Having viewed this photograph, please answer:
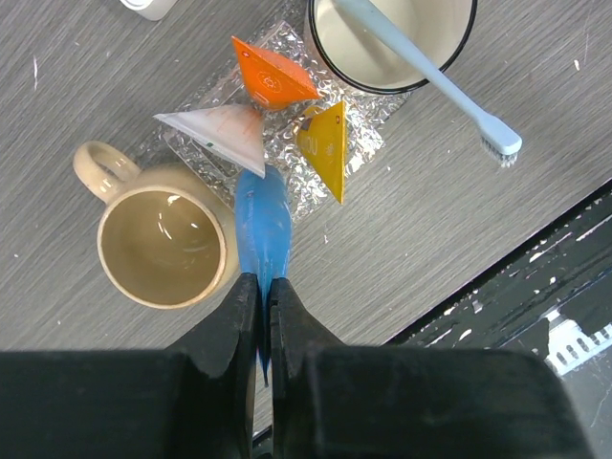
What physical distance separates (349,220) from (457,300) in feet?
0.417

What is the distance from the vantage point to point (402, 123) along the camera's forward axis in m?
0.339

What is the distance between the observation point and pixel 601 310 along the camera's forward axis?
392 mm

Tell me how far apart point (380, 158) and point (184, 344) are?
290 mm

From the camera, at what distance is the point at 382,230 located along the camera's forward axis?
0.363 metres

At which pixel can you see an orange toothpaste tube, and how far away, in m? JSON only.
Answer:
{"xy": [273, 78], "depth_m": 0.193}

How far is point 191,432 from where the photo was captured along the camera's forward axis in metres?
0.039

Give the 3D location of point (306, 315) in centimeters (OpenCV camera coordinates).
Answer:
(0.0, 2.1, 10.1)

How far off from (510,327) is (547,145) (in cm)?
16.4

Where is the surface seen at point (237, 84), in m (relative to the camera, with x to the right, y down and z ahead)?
(-0.041, -0.085, 0.241)

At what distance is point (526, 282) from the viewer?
384 millimetres

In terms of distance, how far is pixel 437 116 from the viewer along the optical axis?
339 mm

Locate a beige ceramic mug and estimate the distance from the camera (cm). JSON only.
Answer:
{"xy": [164, 244], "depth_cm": 33.4}

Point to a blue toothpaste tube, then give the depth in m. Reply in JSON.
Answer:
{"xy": [263, 225], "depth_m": 0.150}

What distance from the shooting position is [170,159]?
0.334 meters

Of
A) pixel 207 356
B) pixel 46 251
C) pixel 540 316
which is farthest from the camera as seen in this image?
pixel 540 316

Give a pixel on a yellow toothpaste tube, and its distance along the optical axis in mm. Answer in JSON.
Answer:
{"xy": [327, 148], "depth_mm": 210}

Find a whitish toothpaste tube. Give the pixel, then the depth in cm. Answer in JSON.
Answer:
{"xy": [222, 134], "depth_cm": 17.8}

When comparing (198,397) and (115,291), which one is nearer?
(198,397)

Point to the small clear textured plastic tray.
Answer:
[368, 134]

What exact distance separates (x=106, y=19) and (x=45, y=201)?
0.519ft

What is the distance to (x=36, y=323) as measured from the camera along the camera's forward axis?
0.367 meters

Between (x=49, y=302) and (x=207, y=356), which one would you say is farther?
(x=49, y=302)
